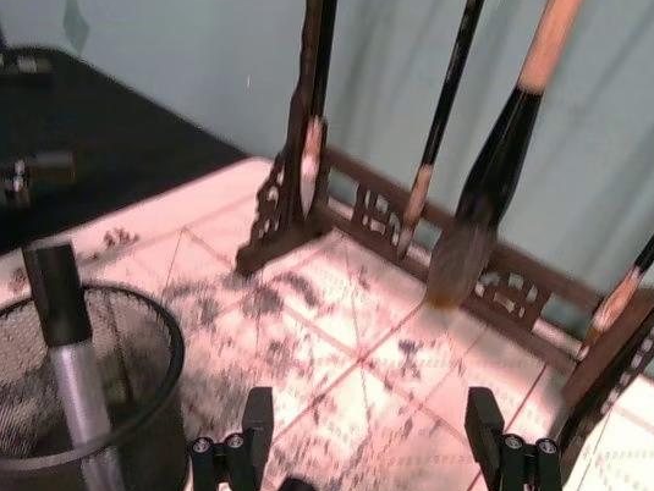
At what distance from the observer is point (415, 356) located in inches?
14.13

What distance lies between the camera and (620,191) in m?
0.31

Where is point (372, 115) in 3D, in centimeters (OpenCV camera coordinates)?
(3.9, -11.2, 41.3)

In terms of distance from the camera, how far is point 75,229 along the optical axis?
448 millimetres

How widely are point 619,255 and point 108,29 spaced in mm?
619

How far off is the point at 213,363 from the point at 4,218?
0.896ft

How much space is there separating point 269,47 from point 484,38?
212 millimetres

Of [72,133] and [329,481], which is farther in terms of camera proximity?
[72,133]

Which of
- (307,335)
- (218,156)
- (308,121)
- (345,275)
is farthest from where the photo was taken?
(218,156)

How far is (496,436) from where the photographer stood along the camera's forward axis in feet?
0.47

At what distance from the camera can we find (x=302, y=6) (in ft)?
1.37

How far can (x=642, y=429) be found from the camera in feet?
1.09

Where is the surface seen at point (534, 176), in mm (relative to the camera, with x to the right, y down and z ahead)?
(152, -51, 346)

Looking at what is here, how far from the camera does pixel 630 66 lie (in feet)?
0.93

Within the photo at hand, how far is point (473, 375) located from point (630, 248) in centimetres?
14.1

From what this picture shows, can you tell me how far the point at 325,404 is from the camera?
31.9 cm

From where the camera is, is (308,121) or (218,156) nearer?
(308,121)

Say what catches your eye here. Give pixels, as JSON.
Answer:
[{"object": "cup", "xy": [143, 445]}]
